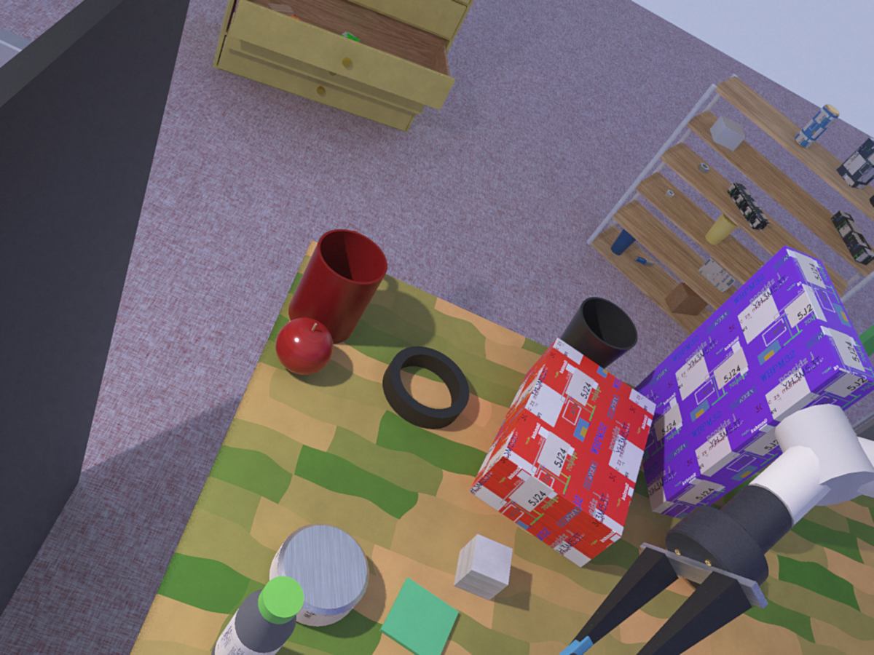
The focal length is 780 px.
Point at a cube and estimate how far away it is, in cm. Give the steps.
Location: (483, 567)
Edges: (473, 593), (494, 541)
Apparent span = √((494 − 473)² + (593 − 541)²) = 56 px
Actual span ≈ 5.4 cm
Distance from the camera = focal length × actual span / apparent span = 780 × 5.4 / 56 = 75.2 cm
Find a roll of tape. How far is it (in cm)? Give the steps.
Location: (413, 407)
Edges: (389, 364), (461, 411)
Apparent span = √((461 − 389)² + (411 − 364)²) = 86 px
Actual span ≈ 9.8 cm
Distance from the camera = focal length × actual span / apparent span = 780 × 9.8 / 86 = 88.9 cm
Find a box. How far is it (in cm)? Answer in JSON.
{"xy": [749, 382], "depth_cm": 86.4}
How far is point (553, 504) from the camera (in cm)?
81.4
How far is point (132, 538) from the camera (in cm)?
149.9
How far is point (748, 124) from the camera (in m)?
4.372
